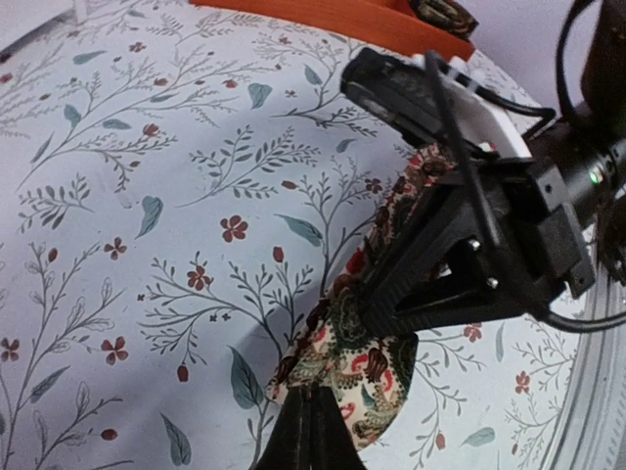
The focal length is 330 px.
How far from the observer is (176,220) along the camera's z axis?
17.8 centimetres

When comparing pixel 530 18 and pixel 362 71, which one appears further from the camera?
pixel 530 18

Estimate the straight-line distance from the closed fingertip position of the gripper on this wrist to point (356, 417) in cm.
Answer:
3.7

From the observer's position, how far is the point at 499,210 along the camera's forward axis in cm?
12.3

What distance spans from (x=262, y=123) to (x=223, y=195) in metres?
0.069

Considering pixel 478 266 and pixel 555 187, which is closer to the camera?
pixel 555 187

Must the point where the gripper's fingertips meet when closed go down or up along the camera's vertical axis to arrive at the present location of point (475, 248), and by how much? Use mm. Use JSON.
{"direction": "up", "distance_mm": 44}

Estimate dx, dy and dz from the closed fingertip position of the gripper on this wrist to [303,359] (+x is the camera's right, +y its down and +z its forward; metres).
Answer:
(-0.003, -0.001, 0.031)

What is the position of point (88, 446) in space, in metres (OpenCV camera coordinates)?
(-0.104, 0.101, 0.110)

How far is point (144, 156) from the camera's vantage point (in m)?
0.191

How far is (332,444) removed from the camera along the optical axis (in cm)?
6.2

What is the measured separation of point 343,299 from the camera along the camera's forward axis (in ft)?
0.506

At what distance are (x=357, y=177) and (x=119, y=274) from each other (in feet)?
0.543

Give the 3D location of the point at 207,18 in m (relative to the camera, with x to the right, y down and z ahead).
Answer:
(-0.105, -0.218, 0.285)

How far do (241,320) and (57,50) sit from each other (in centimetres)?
29.1

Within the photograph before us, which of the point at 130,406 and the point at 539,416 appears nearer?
the point at 130,406

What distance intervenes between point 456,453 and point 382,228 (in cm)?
15.0

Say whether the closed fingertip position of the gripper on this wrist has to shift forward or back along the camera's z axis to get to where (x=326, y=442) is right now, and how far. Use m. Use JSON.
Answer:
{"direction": "back", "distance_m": 0.031}

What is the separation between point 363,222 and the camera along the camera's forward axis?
215 mm

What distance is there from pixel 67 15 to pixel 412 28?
1.264ft

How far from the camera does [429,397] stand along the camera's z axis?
0.171 metres

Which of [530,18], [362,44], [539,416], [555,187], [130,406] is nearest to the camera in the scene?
[555,187]

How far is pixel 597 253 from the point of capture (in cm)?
30.0

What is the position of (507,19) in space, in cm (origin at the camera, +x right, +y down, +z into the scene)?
(35.4, -37.9, 44.5)

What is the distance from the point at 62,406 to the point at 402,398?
159 millimetres

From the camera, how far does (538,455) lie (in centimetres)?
16.6

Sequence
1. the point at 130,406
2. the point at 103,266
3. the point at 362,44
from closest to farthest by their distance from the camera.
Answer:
1. the point at 130,406
2. the point at 103,266
3. the point at 362,44
